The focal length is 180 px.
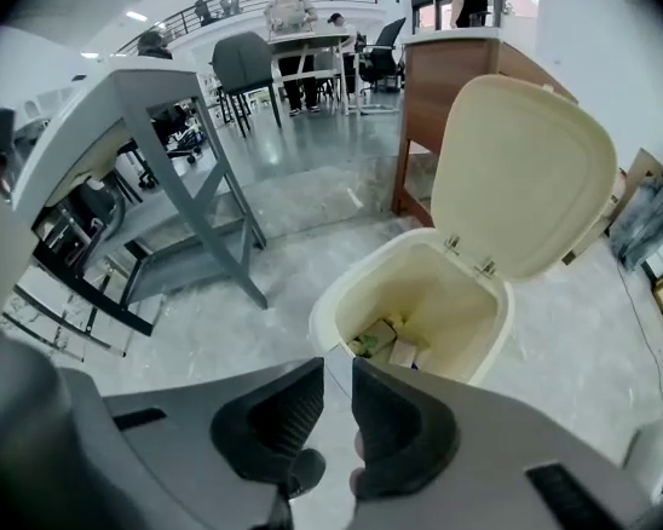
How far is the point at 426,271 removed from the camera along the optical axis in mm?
322

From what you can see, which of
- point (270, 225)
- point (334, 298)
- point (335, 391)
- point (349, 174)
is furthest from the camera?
point (270, 225)

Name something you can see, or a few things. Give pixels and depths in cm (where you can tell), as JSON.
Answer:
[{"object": "lid", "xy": [522, 170]}, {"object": "trash bin", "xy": [336, 310], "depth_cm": 23.5}]

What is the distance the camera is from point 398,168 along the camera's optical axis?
2.515 feet

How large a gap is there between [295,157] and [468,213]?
0.849m

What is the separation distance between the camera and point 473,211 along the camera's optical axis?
21.2 centimetres

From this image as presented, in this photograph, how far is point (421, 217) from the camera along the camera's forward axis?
0.722 m

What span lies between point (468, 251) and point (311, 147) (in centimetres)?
98.0

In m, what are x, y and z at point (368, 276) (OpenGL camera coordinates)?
(0.054, -0.017, -0.265)

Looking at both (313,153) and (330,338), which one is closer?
(330,338)

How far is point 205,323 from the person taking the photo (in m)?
0.668

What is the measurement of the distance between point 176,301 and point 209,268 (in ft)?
1.323

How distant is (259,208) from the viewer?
2.577 ft

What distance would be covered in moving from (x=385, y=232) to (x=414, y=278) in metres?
0.575

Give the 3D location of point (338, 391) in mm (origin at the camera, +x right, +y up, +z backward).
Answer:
(18, -388, -493)

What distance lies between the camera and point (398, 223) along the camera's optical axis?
0.913m

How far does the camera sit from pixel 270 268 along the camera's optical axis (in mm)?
816

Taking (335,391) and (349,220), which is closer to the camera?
(335,391)
